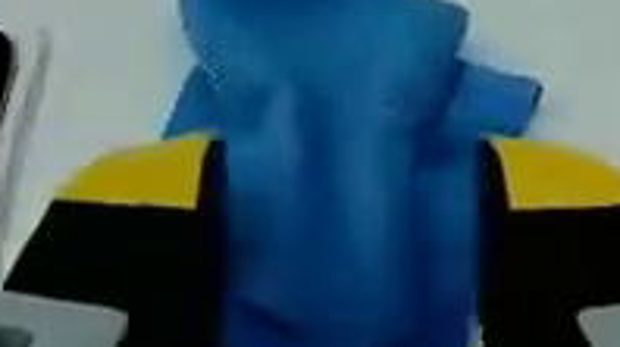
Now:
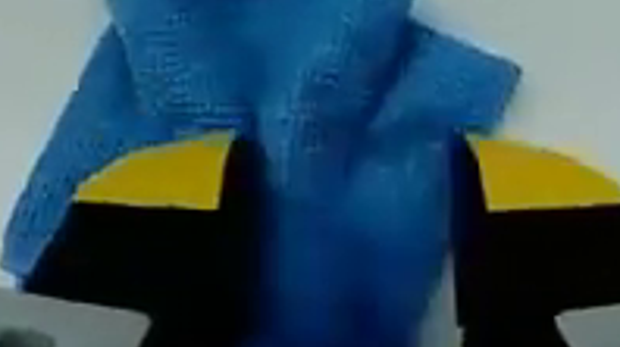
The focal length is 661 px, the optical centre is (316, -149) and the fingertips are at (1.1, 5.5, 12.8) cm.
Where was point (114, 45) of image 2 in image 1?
[199, 84]
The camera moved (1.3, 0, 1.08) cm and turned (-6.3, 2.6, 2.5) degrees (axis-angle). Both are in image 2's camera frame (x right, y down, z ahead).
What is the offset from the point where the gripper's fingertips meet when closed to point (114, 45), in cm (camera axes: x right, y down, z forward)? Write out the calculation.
In image 1: (199, 84)
Lens distortion: too large to triangulate
Depth ~ 13.6 cm
Right of the camera ~ -4.5 cm
Down from the camera ~ 4.3 cm
Offset = (right, down, depth) - fingertips = (-4.5, 4.3, 13.6) - (1.1, 5.5, 12.8) = (-5.6, -1.2, 0.8) cm
Is that point where the fingertips would close? no
